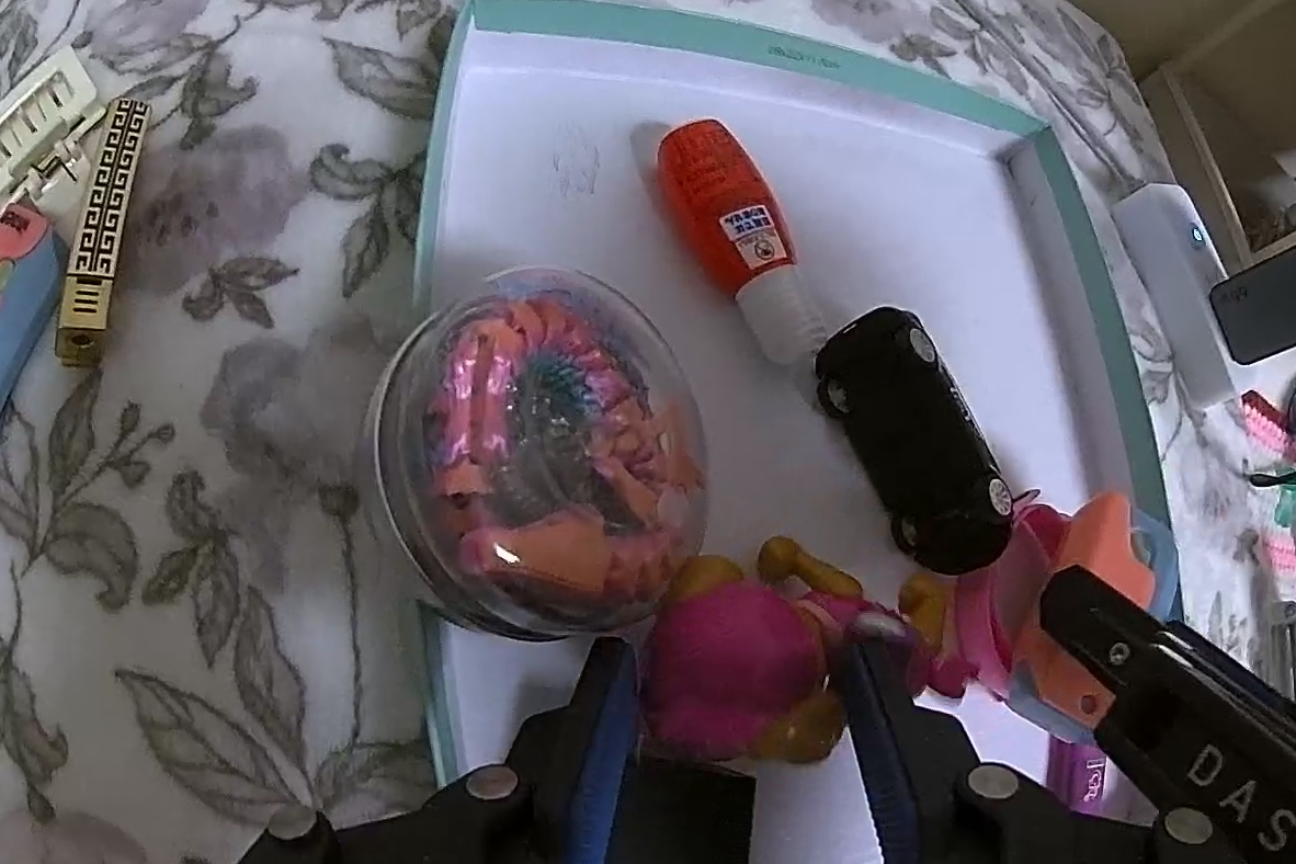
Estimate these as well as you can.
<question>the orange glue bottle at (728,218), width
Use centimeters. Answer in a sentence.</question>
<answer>The real width of the orange glue bottle at (728,218) is roughly 2.6 cm.</answer>
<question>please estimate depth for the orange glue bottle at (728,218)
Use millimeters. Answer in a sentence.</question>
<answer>The range from the camera to the orange glue bottle at (728,218) is 171 mm.</answer>
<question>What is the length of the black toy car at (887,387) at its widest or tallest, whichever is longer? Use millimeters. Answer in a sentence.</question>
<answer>A ruler laid along the black toy car at (887,387) would read about 74 mm.</answer>
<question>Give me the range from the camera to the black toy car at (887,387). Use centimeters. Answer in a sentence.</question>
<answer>The distance between the lens and the black toy car at (887,387) is 17.1 cm.</answer>
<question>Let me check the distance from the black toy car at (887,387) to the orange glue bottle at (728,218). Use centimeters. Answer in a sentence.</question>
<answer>Going straight from the black toy car at (887,387) to the orange glue bottle at (728,218) covers 6.2 cm.</answer>
